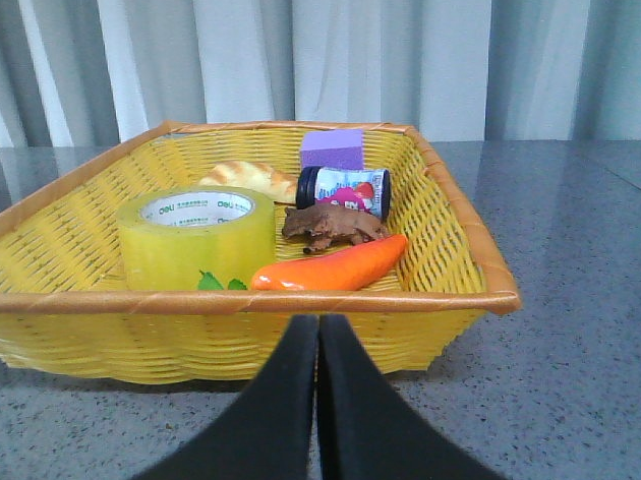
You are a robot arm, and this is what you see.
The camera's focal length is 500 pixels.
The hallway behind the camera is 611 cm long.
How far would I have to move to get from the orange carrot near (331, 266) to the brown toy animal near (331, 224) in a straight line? Close to 9.0 centimeters.
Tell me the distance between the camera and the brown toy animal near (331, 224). It's 39.3 centimeters away.
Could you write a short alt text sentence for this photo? A yellow basket holding a toy animal, a carrot and other small items sits on a speckled gray surface.
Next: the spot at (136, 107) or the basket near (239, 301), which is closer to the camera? Closer: the basket near (239, 301)
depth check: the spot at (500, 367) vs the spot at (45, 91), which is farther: The spot at (45, 91), I'd say.
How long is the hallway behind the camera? 611 cm
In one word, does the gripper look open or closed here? Closed
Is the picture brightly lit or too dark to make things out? Brightly lit
